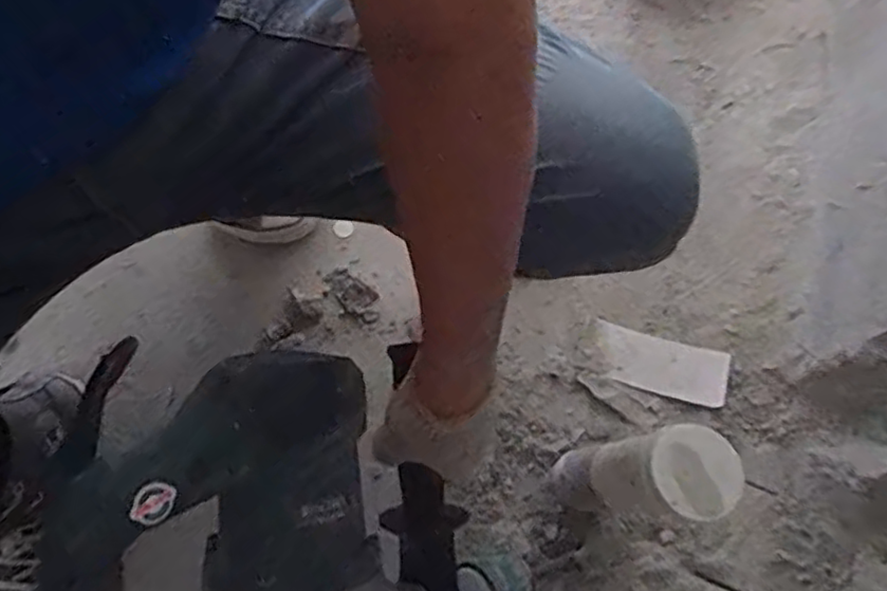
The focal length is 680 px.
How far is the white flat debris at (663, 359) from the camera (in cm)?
68.0
